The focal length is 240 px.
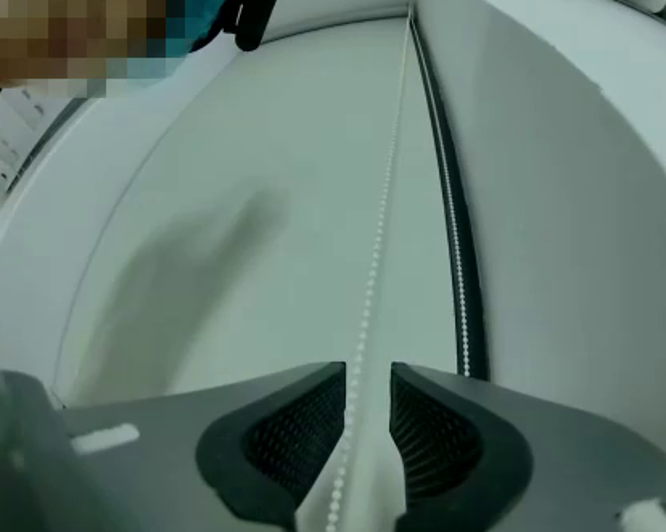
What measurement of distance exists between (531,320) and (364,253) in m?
0.18

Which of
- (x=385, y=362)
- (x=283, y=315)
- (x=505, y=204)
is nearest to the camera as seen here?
(x=505, y=204)

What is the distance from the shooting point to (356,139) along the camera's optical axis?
0.35m

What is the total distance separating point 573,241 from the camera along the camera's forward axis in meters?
0.08

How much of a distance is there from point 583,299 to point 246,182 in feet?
1.39

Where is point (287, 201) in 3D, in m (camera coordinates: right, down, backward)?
(-0.065, -0.089, -0.335)

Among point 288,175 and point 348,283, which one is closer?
point 348,283

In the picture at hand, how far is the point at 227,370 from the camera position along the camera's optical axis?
0.26 m

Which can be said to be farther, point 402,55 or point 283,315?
point 402,55

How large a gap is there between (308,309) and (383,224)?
0.424 feet

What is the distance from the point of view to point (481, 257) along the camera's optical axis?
9.25 inches

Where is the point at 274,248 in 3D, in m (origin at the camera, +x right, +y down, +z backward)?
(-0.074, -0.022, -0.307)

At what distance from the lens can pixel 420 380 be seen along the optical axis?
0.08 meters

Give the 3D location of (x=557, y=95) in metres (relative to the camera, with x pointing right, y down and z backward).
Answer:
(0.107, -0.084, -0.072)

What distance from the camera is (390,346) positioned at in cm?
22.0

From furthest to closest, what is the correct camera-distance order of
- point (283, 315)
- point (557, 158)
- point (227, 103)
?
point (227, 103) > point (283, 315) > point (557, 158)

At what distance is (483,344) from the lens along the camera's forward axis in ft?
0.68

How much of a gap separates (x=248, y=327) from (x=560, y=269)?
286mm

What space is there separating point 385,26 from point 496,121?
810 millimetres

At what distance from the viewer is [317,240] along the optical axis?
0.961 feet

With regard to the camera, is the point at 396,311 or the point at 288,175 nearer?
the point at 396,311

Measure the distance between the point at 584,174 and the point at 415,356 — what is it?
191 mm

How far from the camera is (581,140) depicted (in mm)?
64
